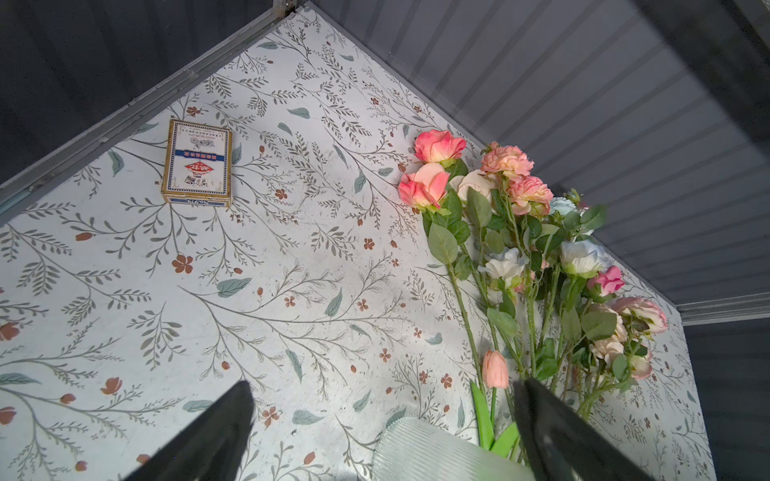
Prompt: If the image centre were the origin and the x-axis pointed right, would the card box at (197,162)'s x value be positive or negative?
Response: negative

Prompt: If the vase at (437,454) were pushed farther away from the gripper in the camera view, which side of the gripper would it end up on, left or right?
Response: right

